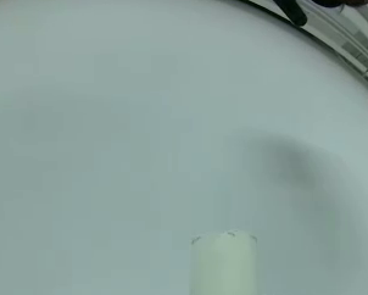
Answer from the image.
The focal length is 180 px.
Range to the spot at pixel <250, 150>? approximately 36.6 centimetres
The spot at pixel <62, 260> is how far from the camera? approximately 19.9 centimetres
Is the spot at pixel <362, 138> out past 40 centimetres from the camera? yes
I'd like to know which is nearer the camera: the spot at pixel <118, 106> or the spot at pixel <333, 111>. the spot at pixel <118, 106>
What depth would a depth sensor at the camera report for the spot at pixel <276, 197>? approximately 31.3 centimetres
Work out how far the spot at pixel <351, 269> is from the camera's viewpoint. approximately 23.9 centimetres
